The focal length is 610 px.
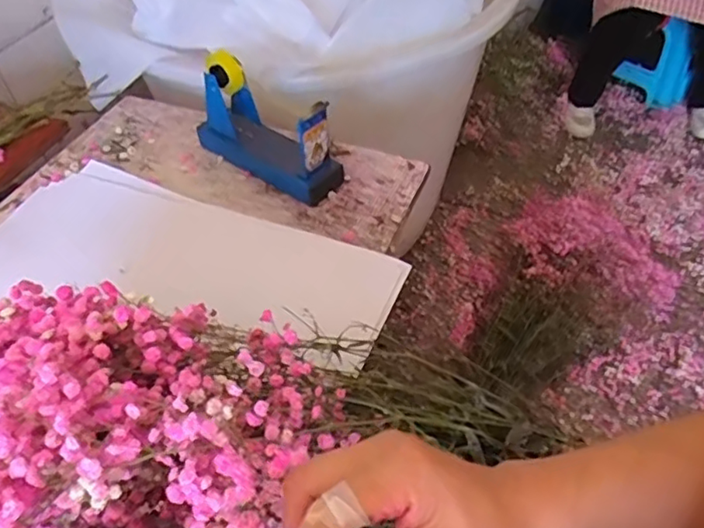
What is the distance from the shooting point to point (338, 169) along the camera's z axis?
744 millimetres

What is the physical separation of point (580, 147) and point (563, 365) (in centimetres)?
89.1

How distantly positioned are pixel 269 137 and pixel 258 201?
100mm

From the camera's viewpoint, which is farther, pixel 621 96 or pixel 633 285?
pixel 621 96

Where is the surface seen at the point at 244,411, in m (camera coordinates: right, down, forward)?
(-0.070, 0.097, 0.398)

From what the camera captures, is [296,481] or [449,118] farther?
[449,118]

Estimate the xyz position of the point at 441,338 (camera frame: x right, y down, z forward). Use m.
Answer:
(0.199, 0.167, 1.350)

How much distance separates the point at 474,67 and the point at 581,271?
1.826 ft

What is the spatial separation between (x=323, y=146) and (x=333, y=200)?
2.75 inches

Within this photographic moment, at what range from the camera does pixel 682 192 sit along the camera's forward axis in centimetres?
168.0

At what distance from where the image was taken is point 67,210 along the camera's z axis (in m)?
0.733

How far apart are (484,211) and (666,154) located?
2.097 ft

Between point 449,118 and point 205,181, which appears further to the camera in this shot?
point 449,118

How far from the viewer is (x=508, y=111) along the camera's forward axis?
193.3cm

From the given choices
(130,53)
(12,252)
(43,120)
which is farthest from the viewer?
(130,53)

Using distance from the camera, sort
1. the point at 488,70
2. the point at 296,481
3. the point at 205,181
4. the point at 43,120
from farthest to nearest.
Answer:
the point at 488,70, the point at 43,120, the point at 205,181, the point at 296,481

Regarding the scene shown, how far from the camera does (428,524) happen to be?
11.01 inches

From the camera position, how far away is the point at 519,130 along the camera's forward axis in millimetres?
1885

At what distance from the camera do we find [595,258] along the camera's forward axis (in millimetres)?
1392

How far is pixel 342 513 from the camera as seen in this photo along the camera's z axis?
27.3cm

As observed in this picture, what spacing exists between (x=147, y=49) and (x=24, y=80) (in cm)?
28.6

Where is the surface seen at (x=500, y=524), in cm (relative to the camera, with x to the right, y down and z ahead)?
(7.2, 12.6, 29.4)

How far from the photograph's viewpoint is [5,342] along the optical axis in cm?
39.9
